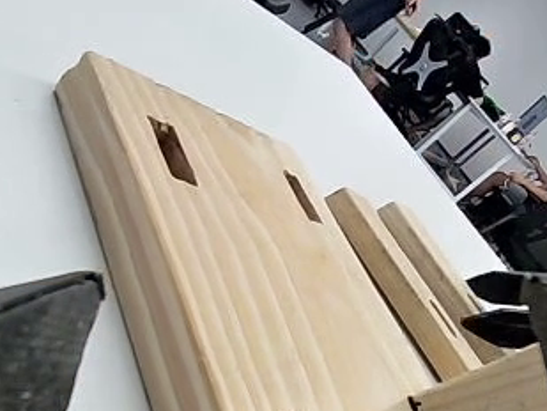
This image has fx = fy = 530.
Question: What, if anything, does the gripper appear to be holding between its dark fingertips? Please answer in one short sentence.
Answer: The gripper does not appear to be holding anything between its fingertips.

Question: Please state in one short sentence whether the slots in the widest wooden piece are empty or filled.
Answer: The slots in the widest wooden piece appear to be empty.

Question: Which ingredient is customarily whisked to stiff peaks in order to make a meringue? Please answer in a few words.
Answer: Egg whites

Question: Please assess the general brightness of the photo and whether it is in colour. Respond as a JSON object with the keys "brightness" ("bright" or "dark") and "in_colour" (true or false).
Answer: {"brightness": "bright", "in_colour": true}

Question: Find the depth of the board at (246,305). [metres] Reply in plain English.
Answer: Looking through the camera, the board at (246,305) is about 0.190m away.

